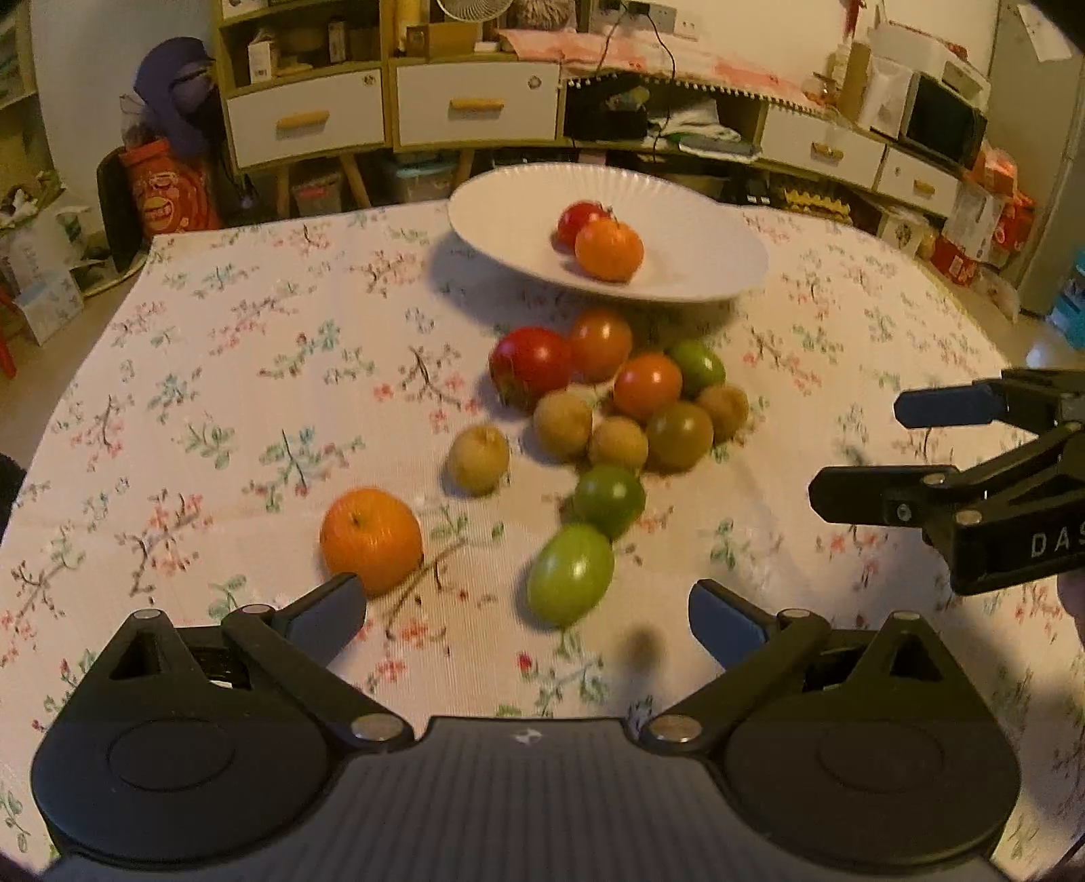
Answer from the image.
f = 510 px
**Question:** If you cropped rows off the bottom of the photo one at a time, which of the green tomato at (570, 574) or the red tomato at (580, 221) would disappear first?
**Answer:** The green tomato.

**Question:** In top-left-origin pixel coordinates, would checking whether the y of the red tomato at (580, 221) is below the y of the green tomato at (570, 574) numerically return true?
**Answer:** Yes.

